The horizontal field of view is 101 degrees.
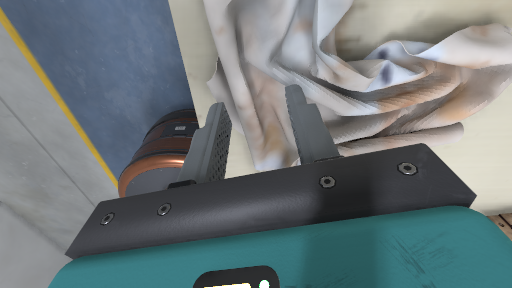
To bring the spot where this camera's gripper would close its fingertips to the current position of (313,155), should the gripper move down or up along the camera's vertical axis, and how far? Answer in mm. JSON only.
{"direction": "down", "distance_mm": 31}

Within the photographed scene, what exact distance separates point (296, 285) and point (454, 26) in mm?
196

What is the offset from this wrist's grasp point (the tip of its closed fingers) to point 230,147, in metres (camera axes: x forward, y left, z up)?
(0.062, 0.026, -0.030)

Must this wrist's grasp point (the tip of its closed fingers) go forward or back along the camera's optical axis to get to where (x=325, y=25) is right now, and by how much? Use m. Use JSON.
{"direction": "back", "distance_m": 0.030}

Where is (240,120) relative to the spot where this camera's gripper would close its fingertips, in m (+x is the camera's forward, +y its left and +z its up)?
(0.026, 0.013, -0.007)

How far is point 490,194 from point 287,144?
27.1cm

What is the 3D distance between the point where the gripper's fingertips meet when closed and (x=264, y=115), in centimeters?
3.6

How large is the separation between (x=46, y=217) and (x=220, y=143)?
2529 mm

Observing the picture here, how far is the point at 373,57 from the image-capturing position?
15.6cm

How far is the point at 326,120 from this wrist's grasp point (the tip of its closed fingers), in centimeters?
7.5

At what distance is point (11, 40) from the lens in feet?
3.06

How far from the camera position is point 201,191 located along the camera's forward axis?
0.07m

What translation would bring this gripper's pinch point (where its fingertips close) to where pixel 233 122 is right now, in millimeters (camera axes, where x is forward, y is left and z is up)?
(35, 20, -8)

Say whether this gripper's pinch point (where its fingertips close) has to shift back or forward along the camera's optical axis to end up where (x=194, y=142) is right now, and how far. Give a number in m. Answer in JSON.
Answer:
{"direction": "back", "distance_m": 0.035}

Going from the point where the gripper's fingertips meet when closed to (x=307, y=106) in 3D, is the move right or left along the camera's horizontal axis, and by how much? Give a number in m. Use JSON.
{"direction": "right", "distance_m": 0.027}

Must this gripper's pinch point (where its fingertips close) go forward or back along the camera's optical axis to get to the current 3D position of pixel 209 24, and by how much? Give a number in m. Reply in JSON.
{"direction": "back", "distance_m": 0.019}

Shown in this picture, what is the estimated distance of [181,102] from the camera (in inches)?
44.24

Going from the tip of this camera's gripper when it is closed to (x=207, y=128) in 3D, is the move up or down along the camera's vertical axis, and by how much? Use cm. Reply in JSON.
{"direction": "down", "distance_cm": 1.8}

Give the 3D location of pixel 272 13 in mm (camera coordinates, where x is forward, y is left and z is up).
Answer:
(135, -11, 83)

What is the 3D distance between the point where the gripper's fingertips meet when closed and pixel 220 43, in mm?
46
